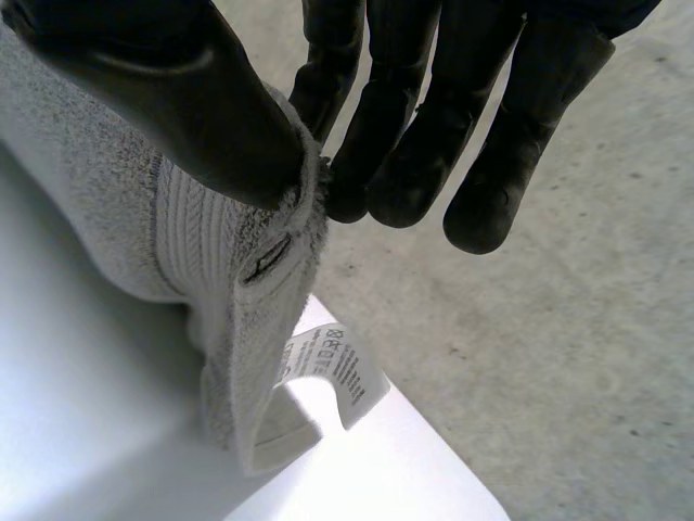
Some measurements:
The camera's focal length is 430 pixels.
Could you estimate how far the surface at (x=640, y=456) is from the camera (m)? Close to 0.560 m.
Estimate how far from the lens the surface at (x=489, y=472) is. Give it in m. Roughly 0.628 m from the viewpoint.
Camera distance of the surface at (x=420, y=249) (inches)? The depth is 25.5 in.
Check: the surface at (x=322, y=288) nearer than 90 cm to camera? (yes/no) Yes
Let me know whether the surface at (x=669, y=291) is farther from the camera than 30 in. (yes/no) No
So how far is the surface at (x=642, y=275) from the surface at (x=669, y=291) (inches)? It's about 1.4 in.
